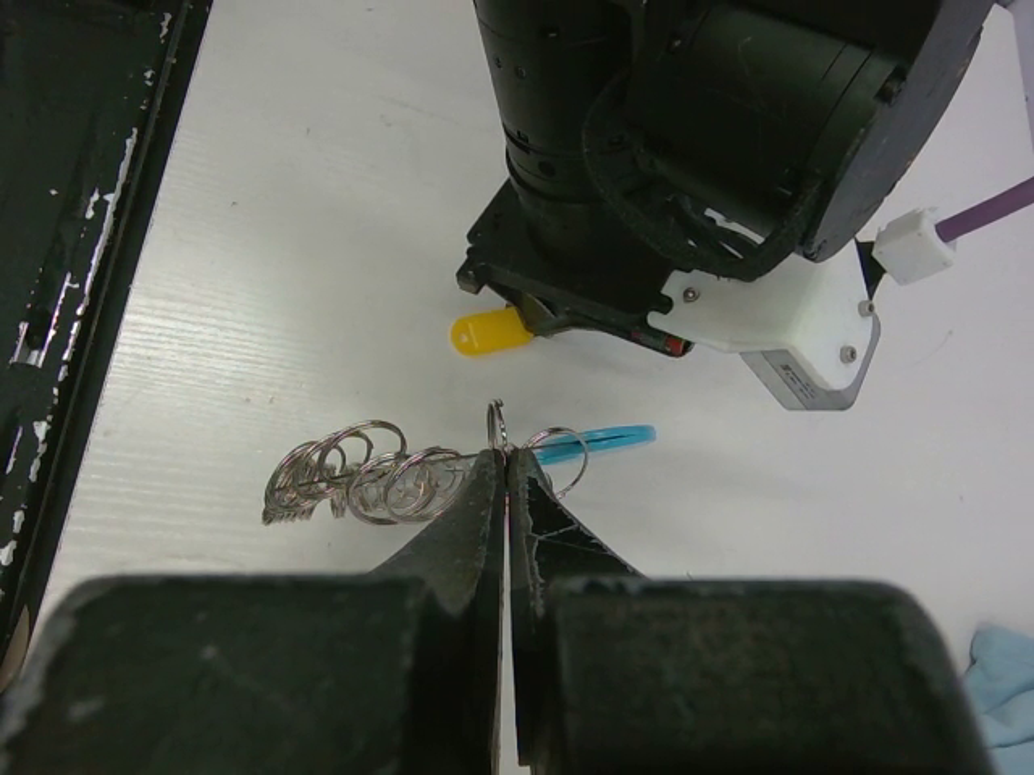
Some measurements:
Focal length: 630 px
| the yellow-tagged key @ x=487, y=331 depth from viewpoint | 32.9 cm. |
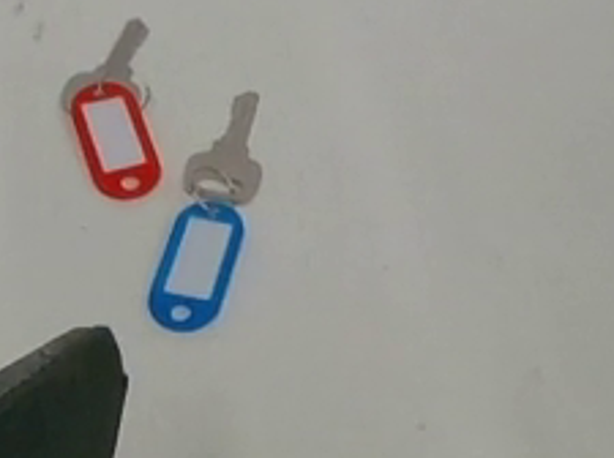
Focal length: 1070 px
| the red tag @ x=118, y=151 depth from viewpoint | 35.2 cm. |
